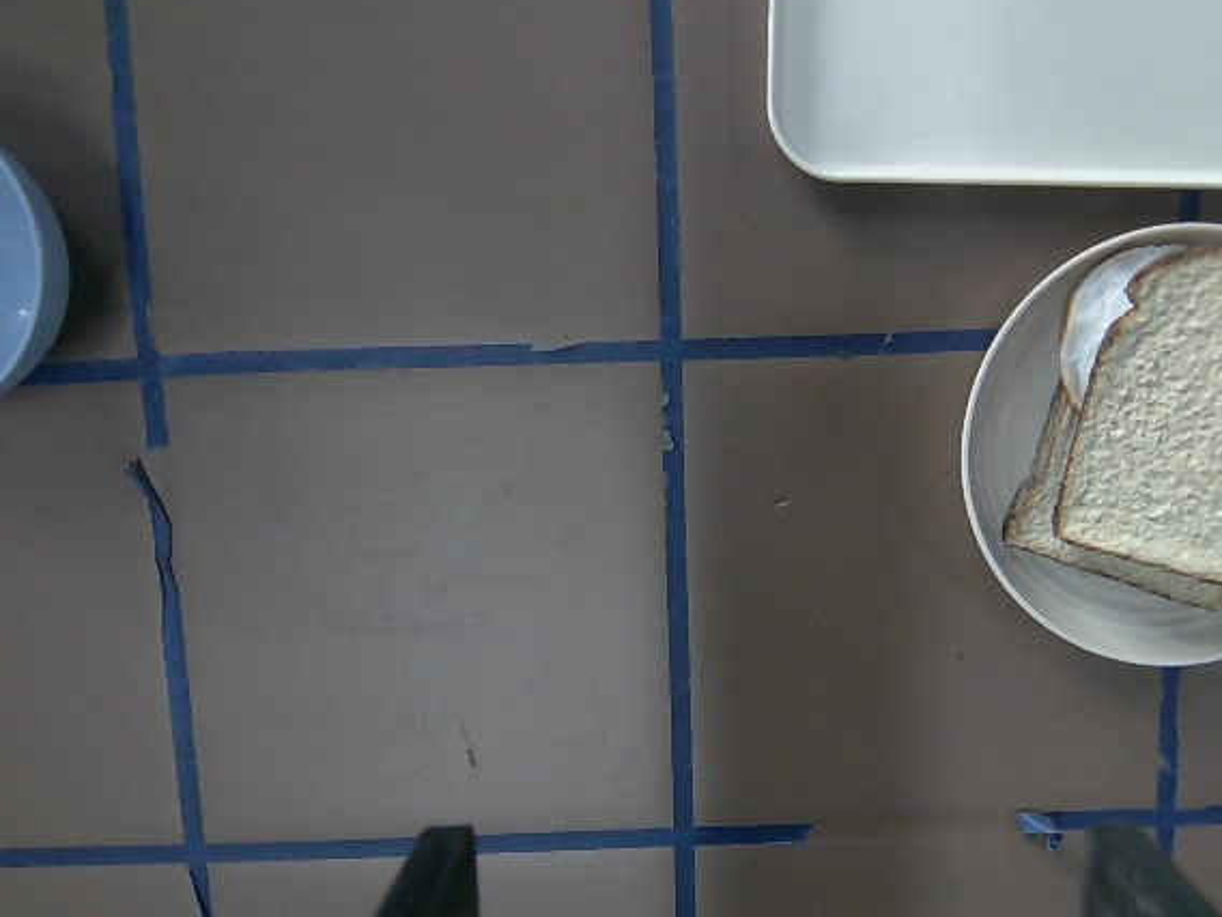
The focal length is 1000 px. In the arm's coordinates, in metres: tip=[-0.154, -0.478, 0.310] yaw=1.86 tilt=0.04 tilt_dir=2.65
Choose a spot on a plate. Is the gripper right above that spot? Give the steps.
Plate: at (1111, 618)
Where the gripper would land: (708, 555)
Offset right in the image ≈ 0.191 m
Offset up in the image ≈ -0.033 m
Image right, in the arm's axes = (cos(yaw), sin(yaw)) = (cos(1.86), sin(1.86)) = (-0.285, 0.958)
Image up, in the arm's axes = (-sin(yaw), cos(yaw)) = (-0.958, -0.285)
Move = offset right · image right + offset up · image up = 0.191 · (-0.285, 0.958) + (-0.033) · (-0.958, -0.285) = (-0.023, 0.192) m
Target = tip + move = (-0.154, -0.478) + (-0.023, 0.192) = (-0.177, -0.286) m
Distance to move = √((-0.023)² + 0.192²) = 0.193 m
Lined up (within 0.02 m)? 0.193 ≥ 0.02, so no
